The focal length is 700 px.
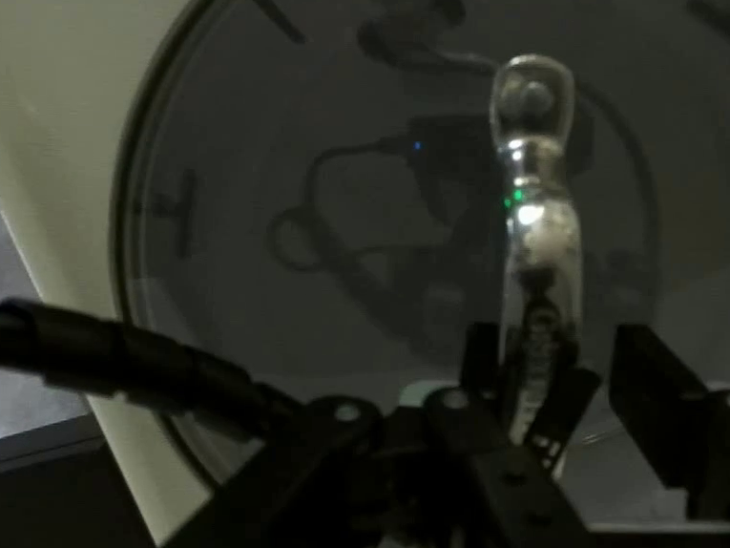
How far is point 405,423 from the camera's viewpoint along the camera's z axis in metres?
0.124

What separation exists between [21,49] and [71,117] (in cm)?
2.5

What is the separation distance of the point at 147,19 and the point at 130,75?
0.020m

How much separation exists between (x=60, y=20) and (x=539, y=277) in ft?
0.618

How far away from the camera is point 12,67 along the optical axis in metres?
0.250

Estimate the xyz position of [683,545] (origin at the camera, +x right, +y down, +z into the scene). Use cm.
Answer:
(4.1, 3.5, 8.6)

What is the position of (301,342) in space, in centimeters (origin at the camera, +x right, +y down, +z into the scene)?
(-2.1, 2.3, 23.5)

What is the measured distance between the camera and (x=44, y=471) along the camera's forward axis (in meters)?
0.522

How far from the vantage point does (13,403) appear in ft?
4.513

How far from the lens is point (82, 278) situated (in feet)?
0.892

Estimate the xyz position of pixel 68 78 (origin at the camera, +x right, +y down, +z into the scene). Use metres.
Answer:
(-0.099, -0.066, 0.250)

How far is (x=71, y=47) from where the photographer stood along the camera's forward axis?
0.247 m

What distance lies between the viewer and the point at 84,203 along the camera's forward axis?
0.263 meters

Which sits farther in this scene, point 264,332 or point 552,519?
point 264,332

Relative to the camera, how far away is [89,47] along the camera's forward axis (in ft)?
0.810

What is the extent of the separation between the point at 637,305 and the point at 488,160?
0.231 ft

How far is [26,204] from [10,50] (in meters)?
0.052

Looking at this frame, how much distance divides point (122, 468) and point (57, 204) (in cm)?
10.9

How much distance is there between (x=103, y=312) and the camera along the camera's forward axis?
0.903 feet
